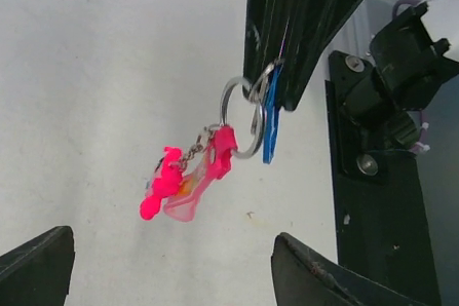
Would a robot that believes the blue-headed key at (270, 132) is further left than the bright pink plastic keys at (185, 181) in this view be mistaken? yes
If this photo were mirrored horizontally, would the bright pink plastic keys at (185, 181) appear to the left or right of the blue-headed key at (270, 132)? right
